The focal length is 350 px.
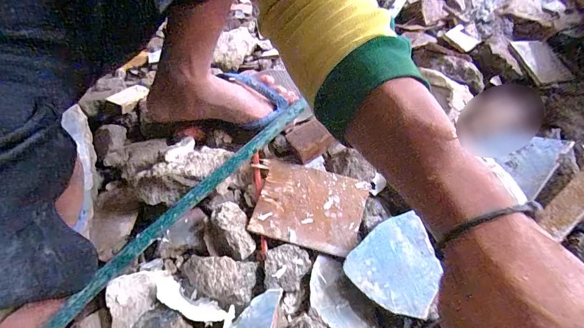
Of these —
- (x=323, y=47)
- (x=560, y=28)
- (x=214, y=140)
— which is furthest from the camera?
(x=560, y=28)

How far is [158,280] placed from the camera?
0.438 meters

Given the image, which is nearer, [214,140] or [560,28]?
[214,140]

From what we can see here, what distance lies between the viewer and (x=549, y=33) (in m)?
0.640

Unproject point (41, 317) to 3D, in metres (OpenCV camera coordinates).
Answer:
(-0.316, 0.193, 0.435)

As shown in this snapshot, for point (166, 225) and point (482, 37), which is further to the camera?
point (482, 37)

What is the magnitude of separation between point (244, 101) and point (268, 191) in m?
0.148

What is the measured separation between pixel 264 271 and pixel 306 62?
0.306 metres

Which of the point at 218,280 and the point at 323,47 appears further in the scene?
the point at 218,280

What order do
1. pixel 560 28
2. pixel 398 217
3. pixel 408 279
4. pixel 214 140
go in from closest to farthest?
pixel 408 279, pixel 398 217, pixel 214 140, pixel 560 28

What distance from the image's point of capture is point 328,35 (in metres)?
0.236

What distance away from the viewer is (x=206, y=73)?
1.628 ft

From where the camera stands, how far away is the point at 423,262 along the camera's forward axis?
415mm

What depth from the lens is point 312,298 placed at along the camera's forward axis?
1.411 feet

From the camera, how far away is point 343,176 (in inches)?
20.04

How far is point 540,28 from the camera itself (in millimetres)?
650

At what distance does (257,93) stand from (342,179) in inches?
7.69

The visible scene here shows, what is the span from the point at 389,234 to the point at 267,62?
0.417m

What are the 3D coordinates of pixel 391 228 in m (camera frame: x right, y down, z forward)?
(0.129, 0.083, 0.446)

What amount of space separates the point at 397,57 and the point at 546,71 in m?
0.539

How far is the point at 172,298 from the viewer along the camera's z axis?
43.1 cm

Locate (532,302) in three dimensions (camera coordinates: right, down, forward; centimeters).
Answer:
(8.4, 4.8, 12.0)

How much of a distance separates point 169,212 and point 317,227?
0.200m
